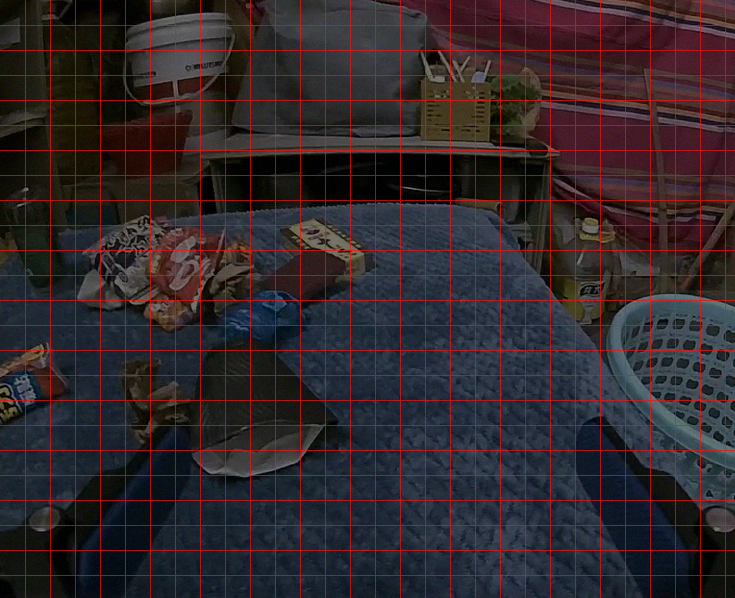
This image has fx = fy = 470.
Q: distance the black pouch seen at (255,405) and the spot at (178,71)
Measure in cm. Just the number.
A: 106.3
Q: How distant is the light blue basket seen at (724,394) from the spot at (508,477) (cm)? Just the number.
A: 36.5
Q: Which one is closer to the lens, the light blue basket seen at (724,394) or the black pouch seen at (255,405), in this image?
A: black pouch
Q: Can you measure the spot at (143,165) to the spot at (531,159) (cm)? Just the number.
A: 84.4
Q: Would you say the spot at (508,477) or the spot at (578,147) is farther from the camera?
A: spot at (578,147)
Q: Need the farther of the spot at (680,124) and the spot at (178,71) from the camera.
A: spot at (680,124)
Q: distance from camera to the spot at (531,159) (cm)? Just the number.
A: 90.7
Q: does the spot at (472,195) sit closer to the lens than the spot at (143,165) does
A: no
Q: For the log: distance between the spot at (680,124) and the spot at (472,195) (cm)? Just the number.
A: 86.6
